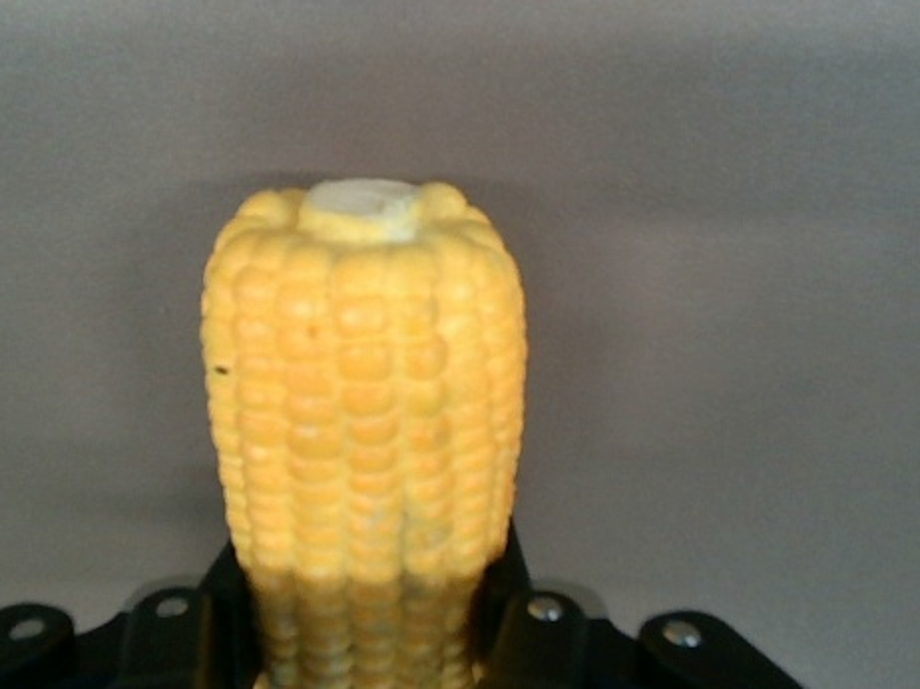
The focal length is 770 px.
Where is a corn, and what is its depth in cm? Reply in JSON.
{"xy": [365, 343], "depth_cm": 10.8}
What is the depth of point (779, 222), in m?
0.144
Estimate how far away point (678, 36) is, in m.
0.133
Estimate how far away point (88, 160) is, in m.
0.139
